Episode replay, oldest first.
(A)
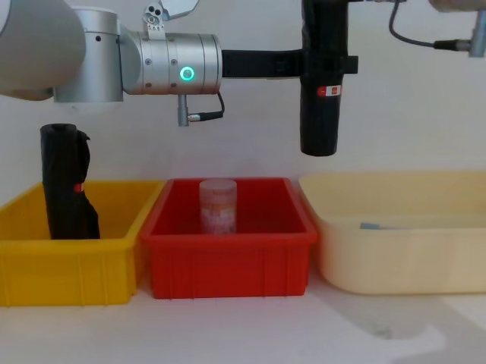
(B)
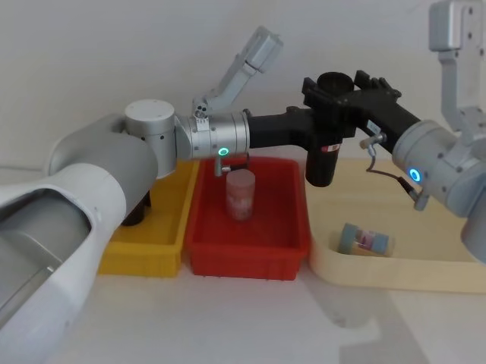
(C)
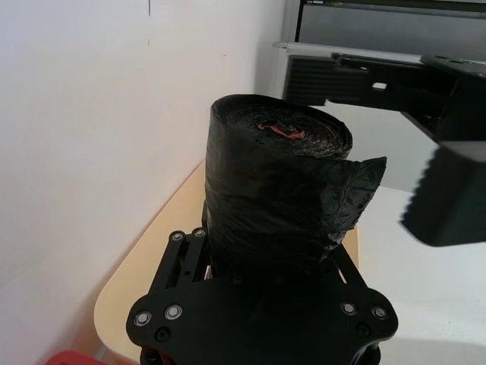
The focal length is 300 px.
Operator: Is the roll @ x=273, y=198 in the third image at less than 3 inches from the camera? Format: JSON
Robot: {"answer": false}
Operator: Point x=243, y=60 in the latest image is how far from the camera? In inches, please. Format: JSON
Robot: {"answer_in": 23.3}
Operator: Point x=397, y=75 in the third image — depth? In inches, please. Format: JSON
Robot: {"answer_in": 4.5}
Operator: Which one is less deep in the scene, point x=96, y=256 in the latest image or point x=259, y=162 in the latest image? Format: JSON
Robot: {"answer": "point x=259, y=162 in the latest image"}
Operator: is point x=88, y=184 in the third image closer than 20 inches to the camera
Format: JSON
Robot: {"answer": true}
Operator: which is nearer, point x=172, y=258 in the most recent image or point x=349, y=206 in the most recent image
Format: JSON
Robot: {"answer": "point x=349, y=206 in the most recent image"}
